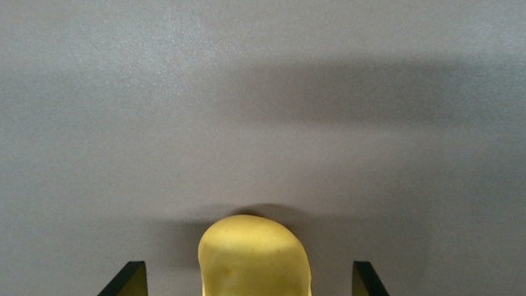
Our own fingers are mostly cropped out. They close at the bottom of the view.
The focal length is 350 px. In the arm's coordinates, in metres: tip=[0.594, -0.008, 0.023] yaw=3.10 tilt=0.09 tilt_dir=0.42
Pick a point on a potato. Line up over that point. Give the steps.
Potato: pixel (256, 293)
Spot straight below the gripper: (250, 284)
Offset right in the picture ≈ 0.005 m
Offset up in the picture ≈ 0.003 m
Picture right, in the arm's axes = (cos(yaw), sin(yaw)) = (cos(3.10), sin(3.10)) = (-0.999, 0.042)
Picture up, in the arm's axes = (-sin(yaw), cos(yaw)) = (-0.042, -0.999)
Move = offset right × picture right + offset up × picture up = 0.005 × (-0.999, 0.042) + 0.003 × (-0.042, -0.999) = (-0.005, -0.003) m
Target = tip + move = (0.594, -0.008) + (-0.005, -0.003) = (0.589, -0.011) m
Distance to move = √((-0.005)² + (-0.003)²) = 0.006 m
Lined up before moving (within 0.02 m)? 0.006 < 0.02, so yes
